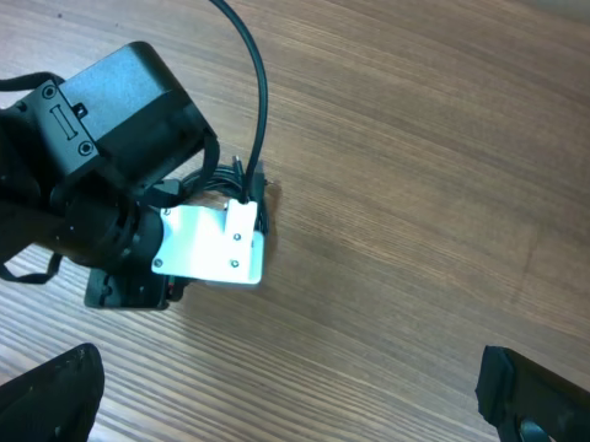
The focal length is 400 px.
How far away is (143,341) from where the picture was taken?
1.271ft

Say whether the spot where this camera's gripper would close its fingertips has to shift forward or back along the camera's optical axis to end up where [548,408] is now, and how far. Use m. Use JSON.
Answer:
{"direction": "back", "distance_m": 0.022}

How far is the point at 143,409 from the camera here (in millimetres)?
372

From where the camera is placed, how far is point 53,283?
0.400 metres

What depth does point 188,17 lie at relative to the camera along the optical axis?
487 millimetres

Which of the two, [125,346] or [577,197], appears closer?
[125,346]

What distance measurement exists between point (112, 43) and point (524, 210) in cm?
51.2

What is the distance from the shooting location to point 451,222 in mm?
426

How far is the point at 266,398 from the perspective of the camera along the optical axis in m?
0.377

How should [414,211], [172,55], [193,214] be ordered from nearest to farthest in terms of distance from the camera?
1. [193,214]
2. [414,211]
3. [172,55]

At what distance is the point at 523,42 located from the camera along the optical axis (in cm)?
48.9

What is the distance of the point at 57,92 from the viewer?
193 mm

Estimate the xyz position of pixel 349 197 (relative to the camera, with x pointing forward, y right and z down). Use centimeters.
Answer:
(43.1, 5.9, -2.6)

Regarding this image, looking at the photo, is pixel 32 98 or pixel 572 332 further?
pixel 572 332

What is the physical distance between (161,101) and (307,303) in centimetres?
26.2

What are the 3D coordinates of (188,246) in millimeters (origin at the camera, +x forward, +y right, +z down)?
(283, -75, 18)

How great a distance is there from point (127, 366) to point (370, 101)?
1.255 feet

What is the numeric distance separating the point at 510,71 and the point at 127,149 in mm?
466

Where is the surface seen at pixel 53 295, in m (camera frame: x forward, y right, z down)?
(0.397, -0.241, 0.074)

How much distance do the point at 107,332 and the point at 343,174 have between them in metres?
0.289

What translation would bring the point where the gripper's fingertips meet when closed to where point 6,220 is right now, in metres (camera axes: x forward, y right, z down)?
(0.069, -0.119, -0.035)

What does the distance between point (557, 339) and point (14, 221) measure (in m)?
0.463

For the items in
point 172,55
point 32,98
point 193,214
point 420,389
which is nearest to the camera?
point 32,98

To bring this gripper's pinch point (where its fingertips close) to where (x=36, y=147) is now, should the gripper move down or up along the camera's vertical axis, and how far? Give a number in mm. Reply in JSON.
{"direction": "up", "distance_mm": 69}

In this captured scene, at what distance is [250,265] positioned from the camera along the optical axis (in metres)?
0.283

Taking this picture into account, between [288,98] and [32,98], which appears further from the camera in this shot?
[288,98]

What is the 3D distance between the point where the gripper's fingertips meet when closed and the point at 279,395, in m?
0.313
